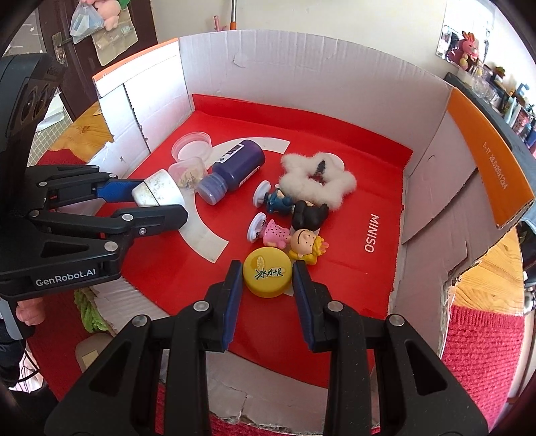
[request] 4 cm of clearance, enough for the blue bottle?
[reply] Yes.
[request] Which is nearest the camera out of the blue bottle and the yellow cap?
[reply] The yellow cap.
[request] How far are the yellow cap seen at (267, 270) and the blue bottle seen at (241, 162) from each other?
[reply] 8.2 cm.
